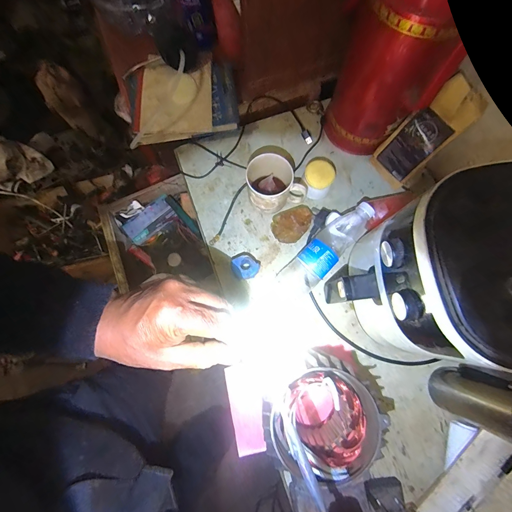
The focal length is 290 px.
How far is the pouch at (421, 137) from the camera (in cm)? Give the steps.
Opposite edges: (382, 177), (474, 87)
Physical size ~ 23.5 cm
Apparent size = sqrt((474 - 382)**2 + (177 - 87)**2) = 129 px
Depth = focal length * physical size / apparent size = 290 * 23.5 / 129 = 52.8 cm
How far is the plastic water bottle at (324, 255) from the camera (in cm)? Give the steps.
Opposite edges: (283, 292), (370, 205)
Physical size ~ 22.8 cm
Apparent size = sqrt((370 - 283)**2 + (292 - 205)**2) = 123 px
Depth = focal length * physical size / apparent size = 290 * 22.8 / 123 = 53.8 cm
